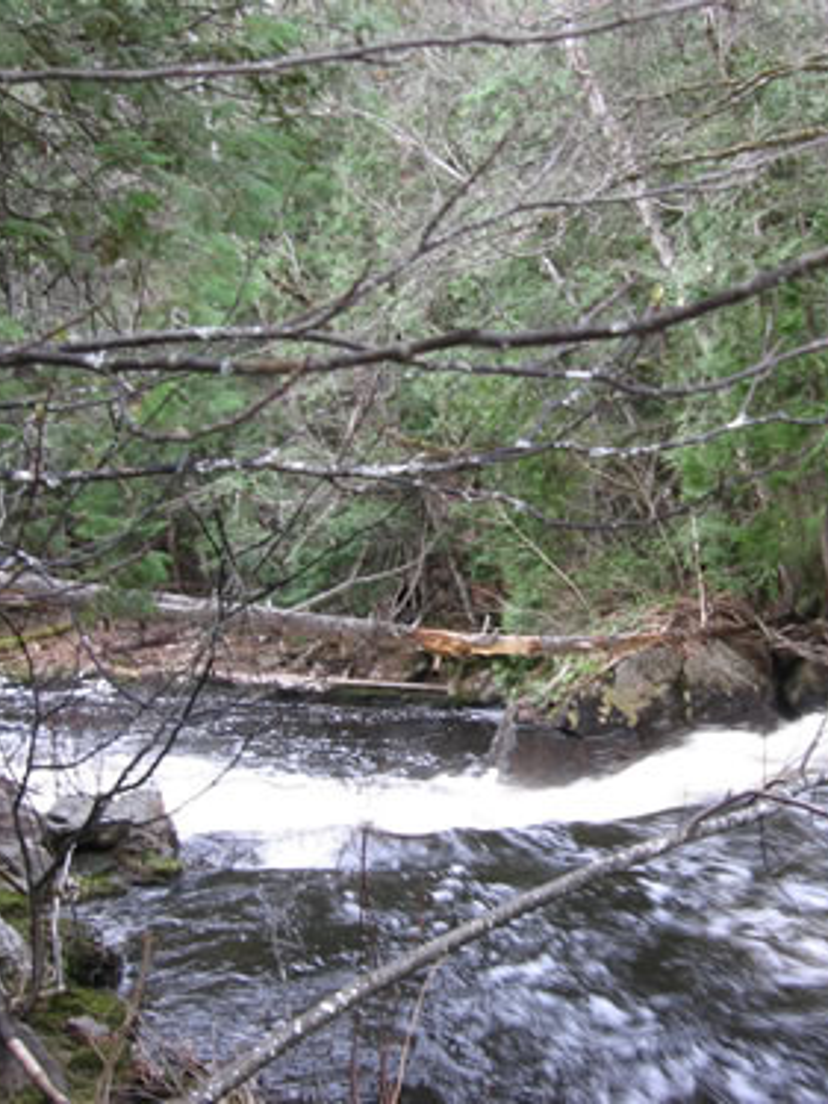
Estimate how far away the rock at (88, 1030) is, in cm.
393.4
